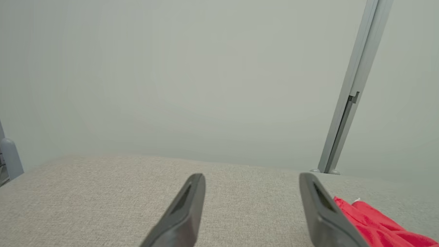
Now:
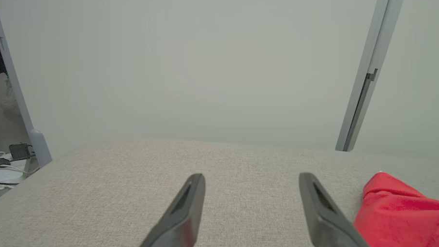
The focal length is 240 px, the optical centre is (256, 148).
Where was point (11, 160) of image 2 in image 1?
out of view
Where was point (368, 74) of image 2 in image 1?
[350, 96]
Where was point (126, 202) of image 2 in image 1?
[88, 229]
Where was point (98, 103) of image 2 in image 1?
[74, 114]
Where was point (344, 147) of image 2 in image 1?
[327, 167]
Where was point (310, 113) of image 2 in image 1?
[294, 132]
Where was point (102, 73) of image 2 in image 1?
[80, 84]
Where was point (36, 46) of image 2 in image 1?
[11, 53]
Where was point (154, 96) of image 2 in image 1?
[134, 109]
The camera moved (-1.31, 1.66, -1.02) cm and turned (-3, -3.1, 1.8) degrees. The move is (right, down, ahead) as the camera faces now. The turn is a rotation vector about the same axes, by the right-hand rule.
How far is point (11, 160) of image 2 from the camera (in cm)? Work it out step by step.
Same point in image 1: out of view, so can't triangulate
Depth ≈ 102.5 cm
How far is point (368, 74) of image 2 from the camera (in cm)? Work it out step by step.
Same point in image 1: (350, 96)
Lens distortion: small
With the camera's turn undone = (350, 96) rotated by (3, 3.1, -1.8) degrees = (365, 78)
Parallax in y = 78 − 74 = 4 px, too small to triangulate
Depth ≈ 68.9 cm
